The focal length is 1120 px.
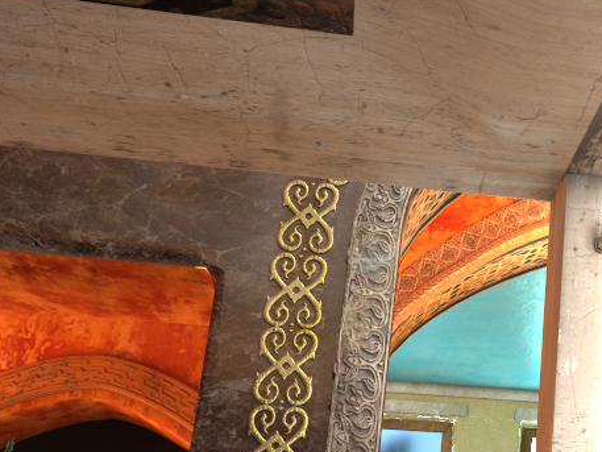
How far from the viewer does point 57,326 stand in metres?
8.46

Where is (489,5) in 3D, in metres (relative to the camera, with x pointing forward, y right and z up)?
(2.33, 0.38, 0.46)

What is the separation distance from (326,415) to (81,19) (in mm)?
2620

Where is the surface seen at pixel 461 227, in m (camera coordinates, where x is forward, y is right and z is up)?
(8.59, 1.21, -0.01)

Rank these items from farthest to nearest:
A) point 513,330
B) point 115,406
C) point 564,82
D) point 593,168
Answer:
point 513,330
point 115,406
point 593,168
point 564,82

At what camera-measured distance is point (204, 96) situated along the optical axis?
9.59 feet

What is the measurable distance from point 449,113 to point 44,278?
323 cm

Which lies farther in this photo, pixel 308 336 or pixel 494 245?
pixel 494 245

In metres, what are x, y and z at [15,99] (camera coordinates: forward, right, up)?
(3.05, -0.67, 0.31)

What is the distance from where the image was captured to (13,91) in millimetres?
3010

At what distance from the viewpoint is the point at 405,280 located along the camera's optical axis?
846cm

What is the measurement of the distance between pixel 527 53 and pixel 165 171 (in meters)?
3.12

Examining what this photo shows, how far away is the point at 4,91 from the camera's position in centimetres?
301

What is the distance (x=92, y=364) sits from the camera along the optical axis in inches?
328

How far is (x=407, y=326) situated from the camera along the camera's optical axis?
8.92m

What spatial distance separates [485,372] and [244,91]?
12.6 meters

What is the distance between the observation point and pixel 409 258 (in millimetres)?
8528

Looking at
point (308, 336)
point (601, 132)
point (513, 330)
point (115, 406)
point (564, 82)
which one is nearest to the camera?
point (564, 82)

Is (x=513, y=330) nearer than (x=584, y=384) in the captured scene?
No

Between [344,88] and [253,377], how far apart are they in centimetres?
244

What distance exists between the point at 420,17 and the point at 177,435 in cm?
610

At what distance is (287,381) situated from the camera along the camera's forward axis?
5.04 m

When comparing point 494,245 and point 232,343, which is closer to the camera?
point 232,343
